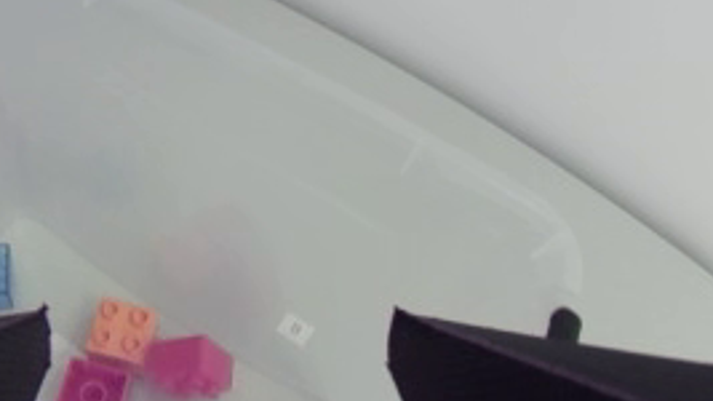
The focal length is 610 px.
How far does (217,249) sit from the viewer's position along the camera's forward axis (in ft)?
0.903

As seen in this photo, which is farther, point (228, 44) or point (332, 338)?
point (332, 338)

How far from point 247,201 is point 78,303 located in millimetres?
137

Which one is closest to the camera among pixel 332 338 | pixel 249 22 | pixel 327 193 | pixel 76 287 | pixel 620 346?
pixel 327 193

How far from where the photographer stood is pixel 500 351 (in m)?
0.078

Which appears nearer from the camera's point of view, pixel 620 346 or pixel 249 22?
pixel 620 346

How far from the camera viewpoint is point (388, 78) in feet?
1.676

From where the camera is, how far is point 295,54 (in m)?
0.494

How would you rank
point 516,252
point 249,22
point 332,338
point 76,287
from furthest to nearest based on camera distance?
1. point 249,22
2. point 76,287
3. point 332,338
4. point 516,252

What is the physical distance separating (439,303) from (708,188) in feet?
1.180

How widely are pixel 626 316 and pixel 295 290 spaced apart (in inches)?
11.51

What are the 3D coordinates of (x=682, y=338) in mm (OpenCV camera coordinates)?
(271, 112, 438)

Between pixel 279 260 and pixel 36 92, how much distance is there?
0.141 metres

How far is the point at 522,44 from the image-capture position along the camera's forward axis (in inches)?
18.57

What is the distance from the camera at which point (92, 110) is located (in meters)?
0.252

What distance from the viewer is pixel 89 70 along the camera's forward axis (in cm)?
23.9

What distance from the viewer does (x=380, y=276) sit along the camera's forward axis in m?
0.244

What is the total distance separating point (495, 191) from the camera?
8.02 inches

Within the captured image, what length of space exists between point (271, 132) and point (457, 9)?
1.012 ft

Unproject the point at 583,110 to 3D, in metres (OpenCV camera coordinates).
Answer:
(0.193, -0.071, 0.483)

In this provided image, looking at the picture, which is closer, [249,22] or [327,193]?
[327,193]

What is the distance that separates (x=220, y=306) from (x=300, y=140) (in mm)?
121

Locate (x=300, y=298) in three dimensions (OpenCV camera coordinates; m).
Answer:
(-0.025, 0.044, 0.272)
